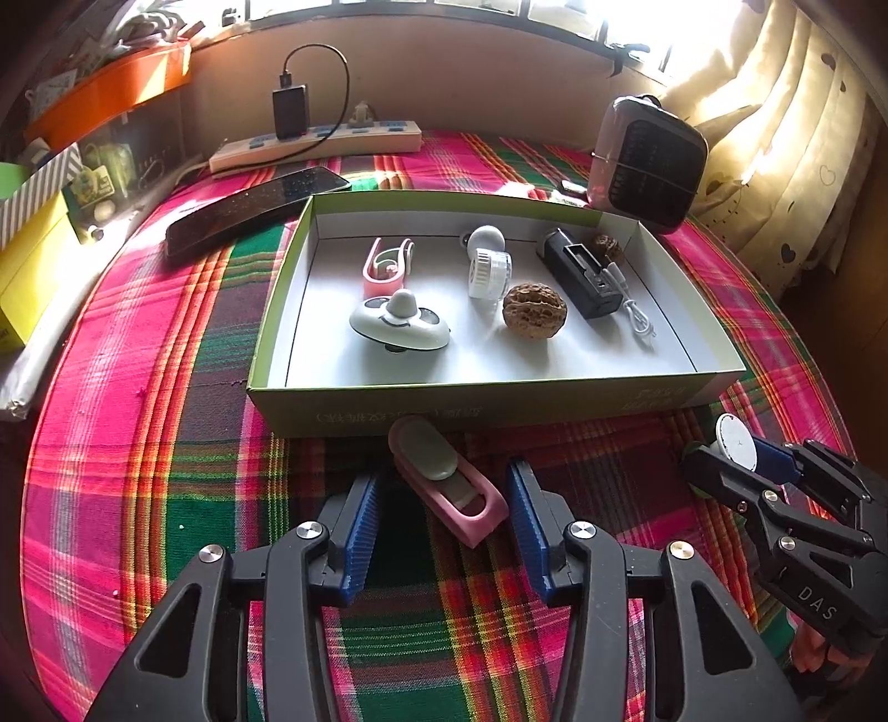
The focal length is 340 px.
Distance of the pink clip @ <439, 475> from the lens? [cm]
10.7 centimeters.

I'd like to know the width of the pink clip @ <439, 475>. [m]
0.019 meters.

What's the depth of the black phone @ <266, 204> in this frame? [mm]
219 millimeters.

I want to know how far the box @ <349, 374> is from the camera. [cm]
14.8 centimeters.

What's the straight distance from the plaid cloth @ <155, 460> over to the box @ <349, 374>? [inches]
4.1 inches.

